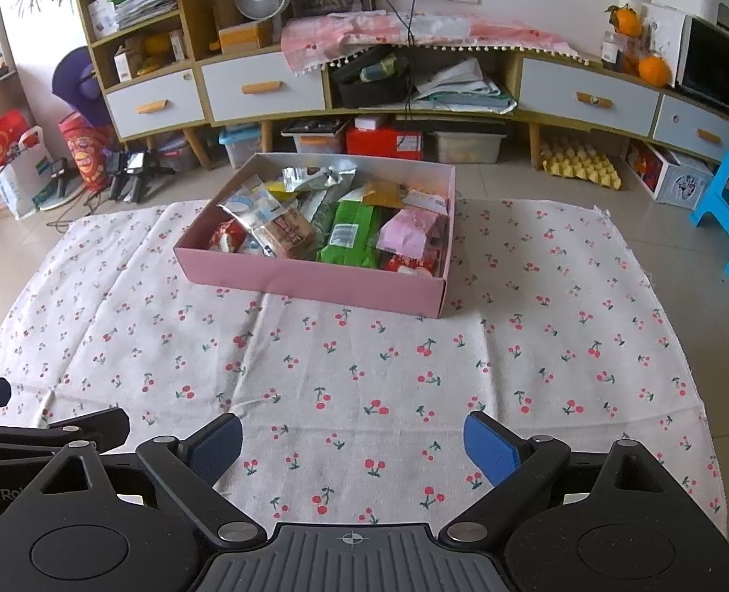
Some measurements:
the depth at the cherry-print cloth seen at x=405, y=360, in cm? Answer: 29.5
What is the depth value of the pink box seen at x=311, y=279, in cm? Answer: 32.2
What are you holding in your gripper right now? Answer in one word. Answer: Nothing
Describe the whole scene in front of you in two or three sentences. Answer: A table covered with a white cloth printed with red cherries has an open pink box of assorted packets on it. Behind it is a long wooden cabinet with pale drawers, with plastic containers, a red box and egg trays on the floor beneath and around it. Black robotic arm parts are visible along the bottom of the view.
Given 17 centimetres, is the green packet seen at x=350, y=235 nearer the camera than that? Answer: No.
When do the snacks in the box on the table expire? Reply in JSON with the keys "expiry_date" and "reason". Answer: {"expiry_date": null, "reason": "I can't tell from the photo, as no expiry date can be read on the packets."}
